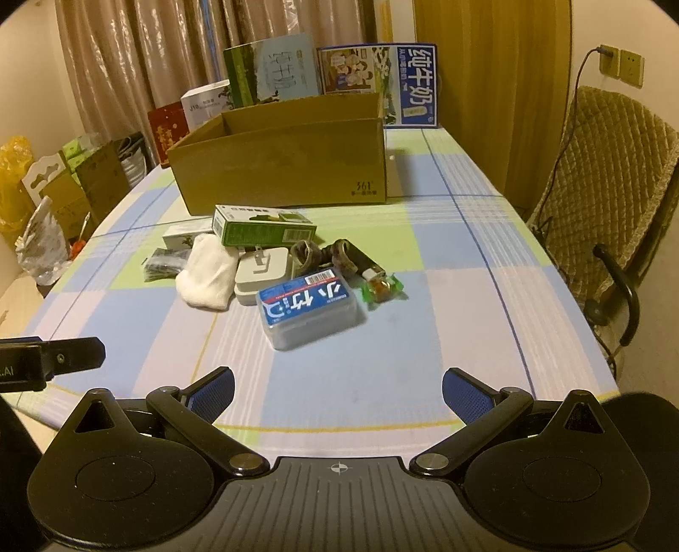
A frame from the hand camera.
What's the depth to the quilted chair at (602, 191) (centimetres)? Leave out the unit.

56.1

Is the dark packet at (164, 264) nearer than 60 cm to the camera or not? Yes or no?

yes

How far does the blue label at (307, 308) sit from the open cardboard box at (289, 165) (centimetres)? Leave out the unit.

24.8

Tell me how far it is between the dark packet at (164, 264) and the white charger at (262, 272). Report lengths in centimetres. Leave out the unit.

16.0

